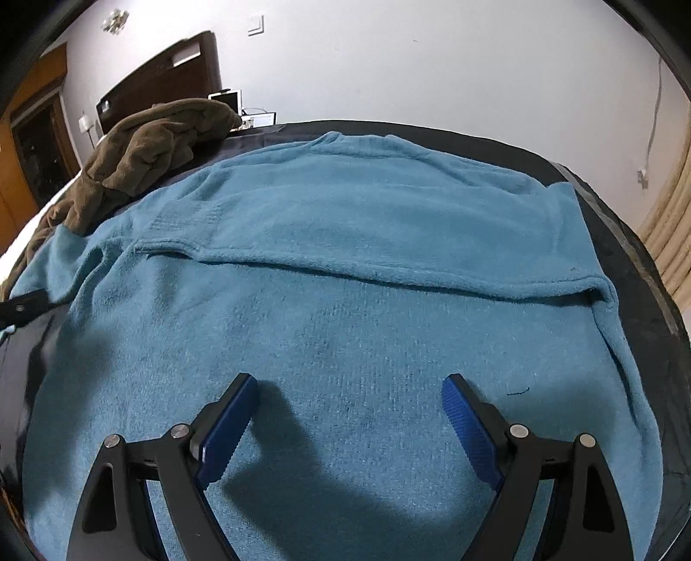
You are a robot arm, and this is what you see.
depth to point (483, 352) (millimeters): 125
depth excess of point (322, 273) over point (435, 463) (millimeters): 65
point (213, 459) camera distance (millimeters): 64
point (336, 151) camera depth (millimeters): 271
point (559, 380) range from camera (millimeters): 110
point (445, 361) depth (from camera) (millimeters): 123
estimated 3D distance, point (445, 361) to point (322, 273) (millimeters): 86
